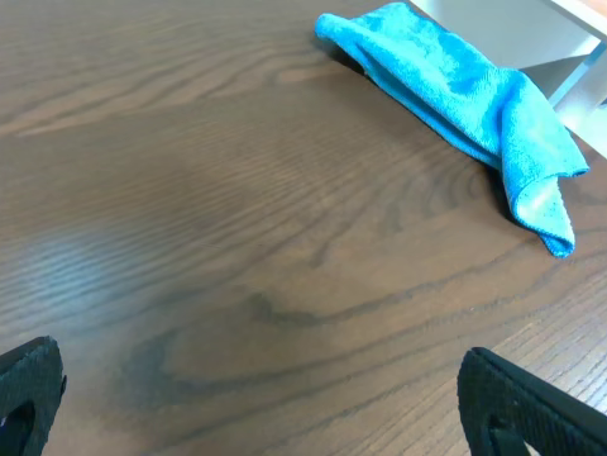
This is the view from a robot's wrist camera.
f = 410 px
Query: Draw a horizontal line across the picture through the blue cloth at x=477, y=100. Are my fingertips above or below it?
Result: below
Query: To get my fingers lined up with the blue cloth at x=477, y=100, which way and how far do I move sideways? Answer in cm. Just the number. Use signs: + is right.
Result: 19.6
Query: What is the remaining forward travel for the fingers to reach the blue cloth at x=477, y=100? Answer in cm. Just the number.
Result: 31.2
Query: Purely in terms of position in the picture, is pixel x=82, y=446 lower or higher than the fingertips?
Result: lower
